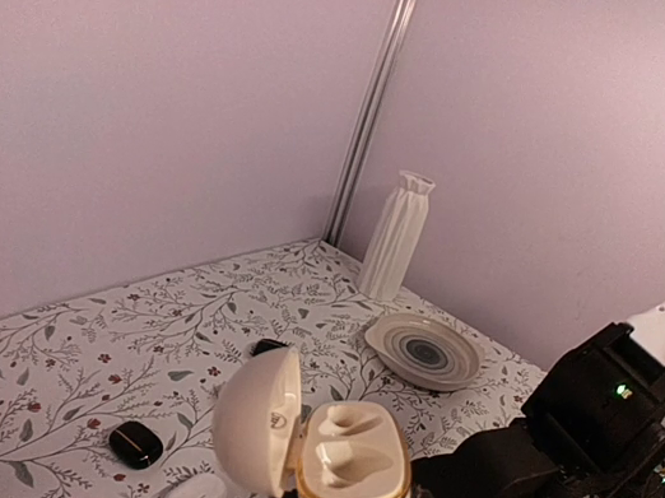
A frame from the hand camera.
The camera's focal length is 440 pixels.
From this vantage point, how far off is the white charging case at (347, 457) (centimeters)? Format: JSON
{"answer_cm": 8.2}
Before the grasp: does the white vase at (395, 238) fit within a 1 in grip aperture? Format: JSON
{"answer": false}
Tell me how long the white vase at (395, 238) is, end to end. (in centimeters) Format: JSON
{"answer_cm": 24.1}
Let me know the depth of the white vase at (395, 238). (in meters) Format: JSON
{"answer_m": 0.766}
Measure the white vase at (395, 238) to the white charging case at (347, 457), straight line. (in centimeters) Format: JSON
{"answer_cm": 70.0}
